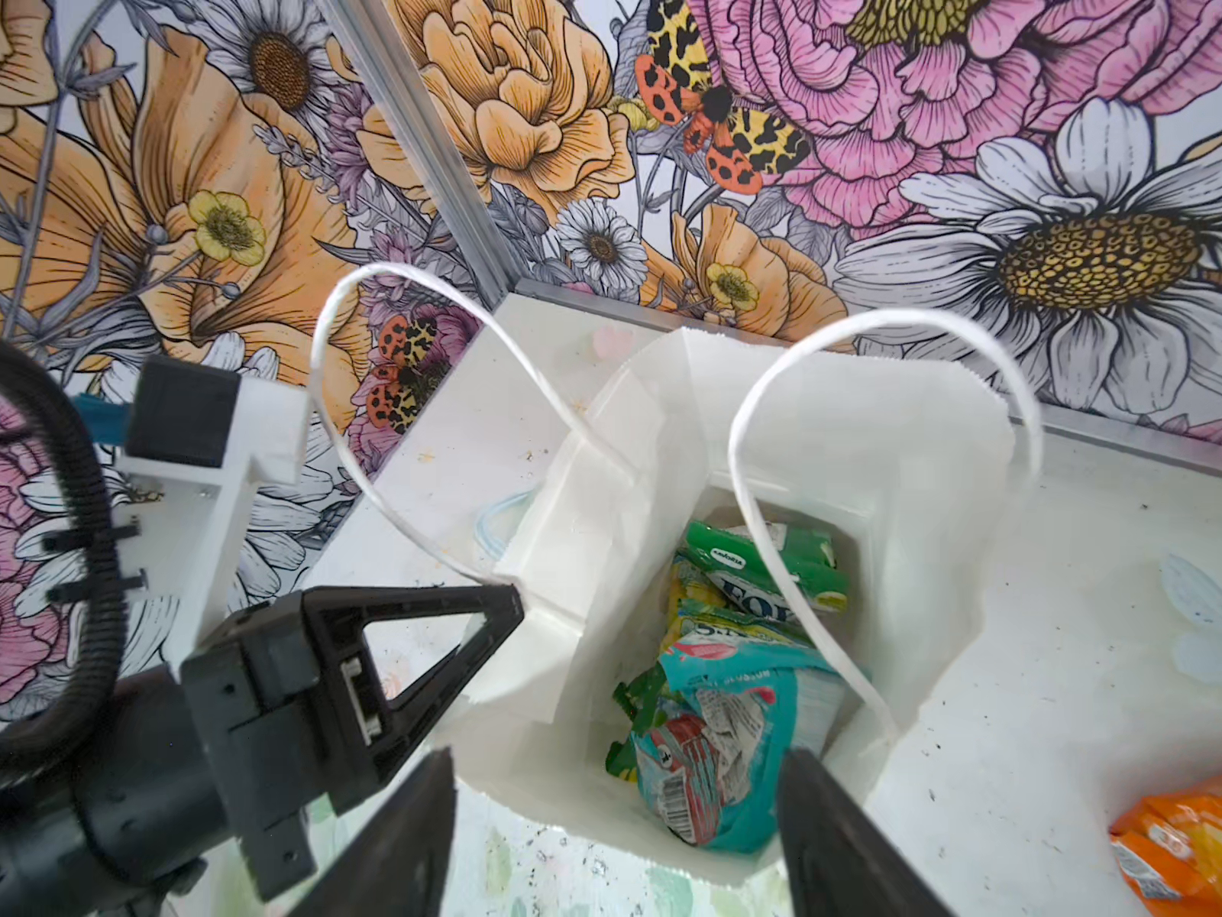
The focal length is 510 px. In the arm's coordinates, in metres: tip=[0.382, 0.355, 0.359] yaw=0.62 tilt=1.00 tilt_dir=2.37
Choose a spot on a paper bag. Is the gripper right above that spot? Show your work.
Paper bag: at (877, 444)
Going straight down, the gripper lands at: (719, 790)
Offset right in the image ≈ 0.102 m
Offset up in the image ≈ 0.143 m
Image right, in the arm's axes = (cos(yaw), sin(yaw)) = (cos(0.62), sin(0.62)) = (0.814, 0.581)
Image up, in the arm's axes = (-sin(yaw), cos(yaw)) = (-0.581, 0.814)
Move = offset right × image right + offset up × image up = 0.102 × (0.814, 0.581) + 0.143 × (-0.581, 0.814) = (0.000, 0.176) m
Goal = tip + move = (0.382, 0.355) + (0.000, 0.176) = (0.382, 0.531) m
Distance to move = √(0.000² + 0.176²) = 0.176 m
Lined up (within 0.02 m)? 0.176 ≥ 0.02, so no
